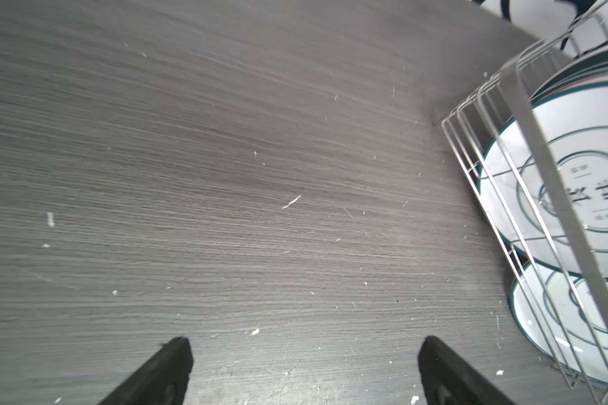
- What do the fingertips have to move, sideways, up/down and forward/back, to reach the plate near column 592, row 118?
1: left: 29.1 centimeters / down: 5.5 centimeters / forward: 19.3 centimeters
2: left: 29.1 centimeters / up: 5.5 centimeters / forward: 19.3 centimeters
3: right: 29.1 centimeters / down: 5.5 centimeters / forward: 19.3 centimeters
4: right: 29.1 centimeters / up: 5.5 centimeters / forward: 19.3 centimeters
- 4: right: 29.1 centimeters / up: 5.5 centimeters / forward: 19.3 centimeters
